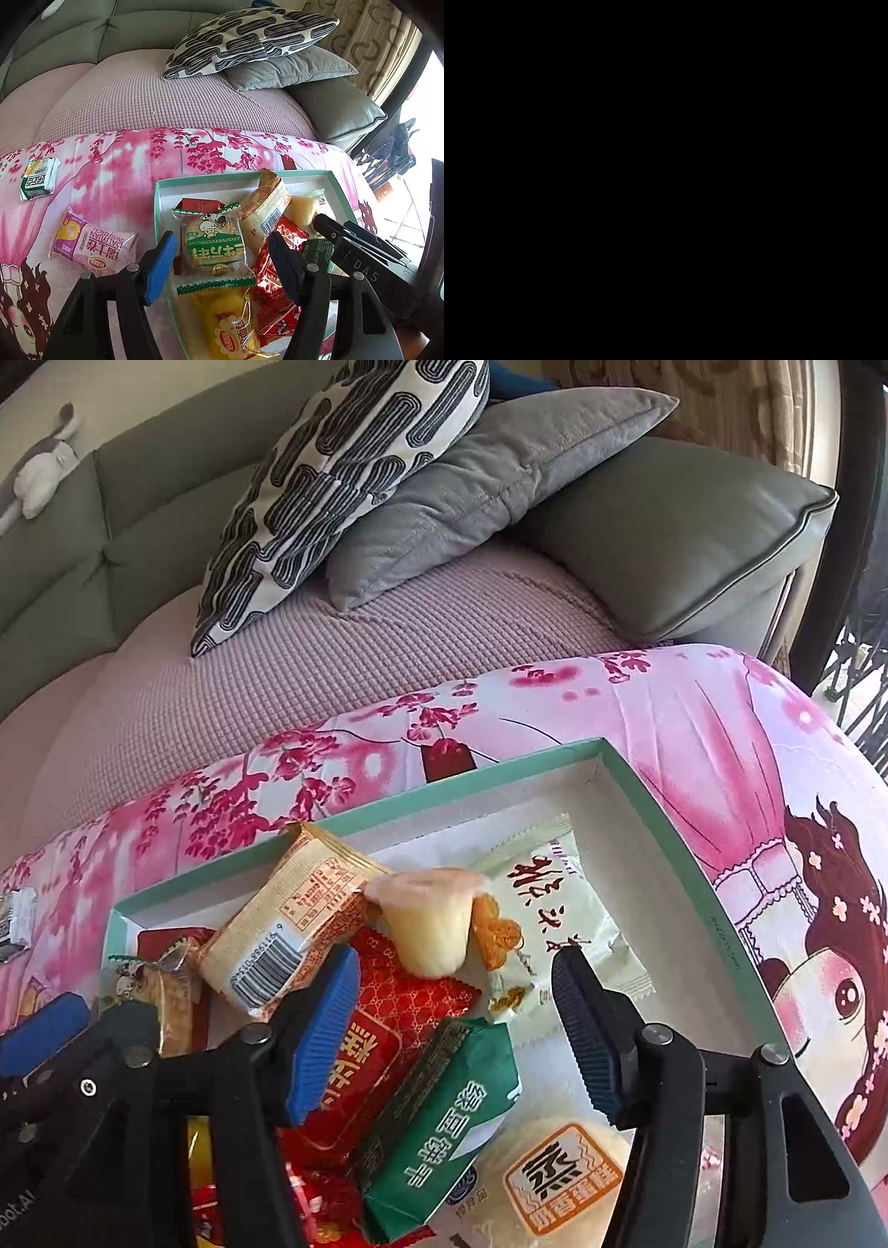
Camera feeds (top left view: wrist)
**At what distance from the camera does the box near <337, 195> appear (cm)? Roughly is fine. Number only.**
26

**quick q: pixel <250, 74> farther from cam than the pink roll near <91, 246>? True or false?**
true

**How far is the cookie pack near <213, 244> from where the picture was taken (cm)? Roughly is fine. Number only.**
13

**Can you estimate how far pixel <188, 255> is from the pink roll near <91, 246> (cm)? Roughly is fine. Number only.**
9

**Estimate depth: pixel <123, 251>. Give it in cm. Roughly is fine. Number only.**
13

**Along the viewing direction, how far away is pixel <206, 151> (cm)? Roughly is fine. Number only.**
24

